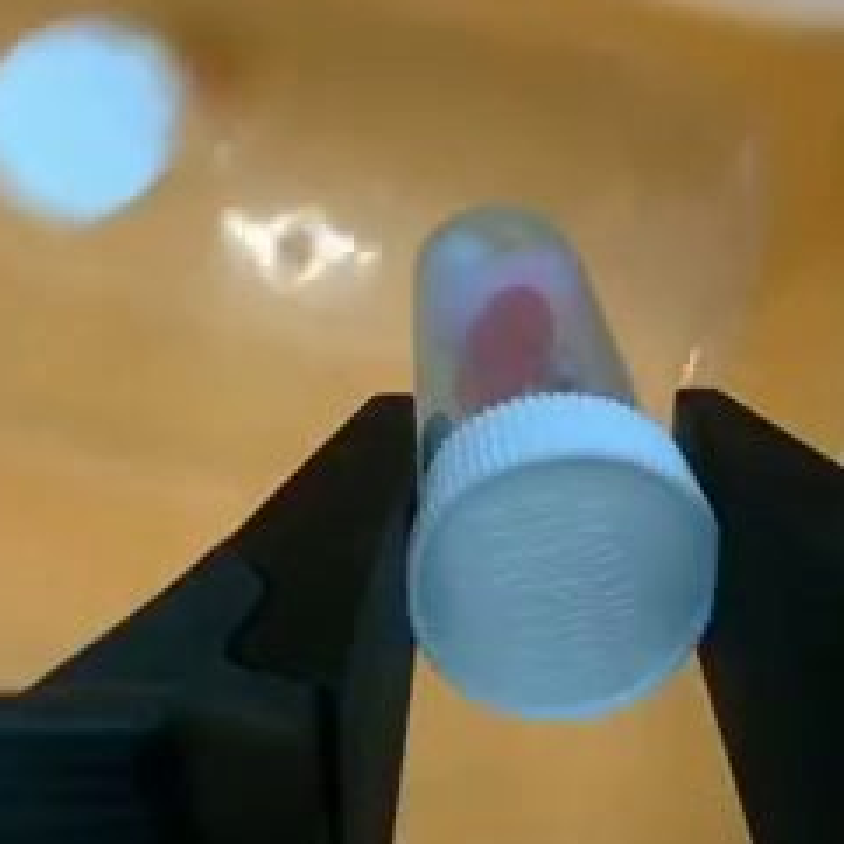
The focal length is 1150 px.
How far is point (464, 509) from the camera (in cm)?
8.9
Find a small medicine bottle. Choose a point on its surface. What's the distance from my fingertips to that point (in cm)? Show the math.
Where the fingertips would meet: at (571, 458), depth ≈ 10.9 cm
Small medicine bottle: at (548, 495), depth ≈ 8.8 cm
Ahead = object depth − fingertip depth = 8.8 − 10.9 = -2.1 cm
Right of the fingertips ≈ -0.4 cm
Down from the fingertips ≈ -0.1 cm
Distance = √(ahead² + right² + down²) = √((-2.1)² + (-0.4)² + (-0.1)²) = 2.1 cm
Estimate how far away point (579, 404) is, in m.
0.093
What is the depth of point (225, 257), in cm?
22.8
